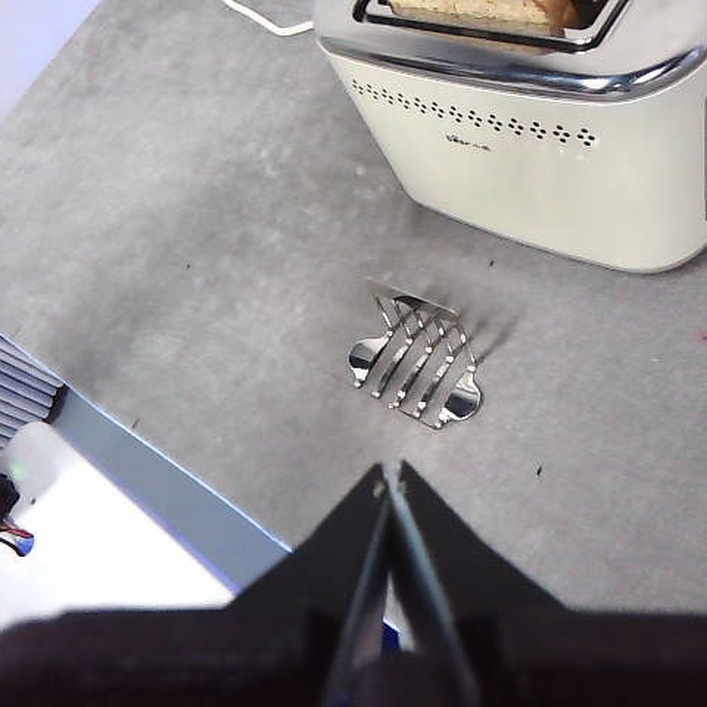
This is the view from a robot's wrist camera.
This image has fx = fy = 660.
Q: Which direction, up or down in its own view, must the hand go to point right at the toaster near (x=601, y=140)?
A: up
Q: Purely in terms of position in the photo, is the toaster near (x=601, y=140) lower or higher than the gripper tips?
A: higher
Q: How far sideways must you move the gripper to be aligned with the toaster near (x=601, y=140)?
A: 10.5 cm to the right
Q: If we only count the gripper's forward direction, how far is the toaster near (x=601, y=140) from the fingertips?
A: 24.7 cm
